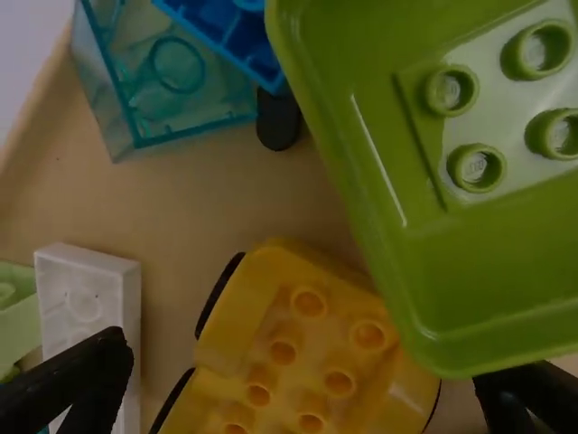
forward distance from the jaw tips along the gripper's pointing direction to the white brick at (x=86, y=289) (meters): 0.02
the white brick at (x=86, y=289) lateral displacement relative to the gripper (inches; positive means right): -3
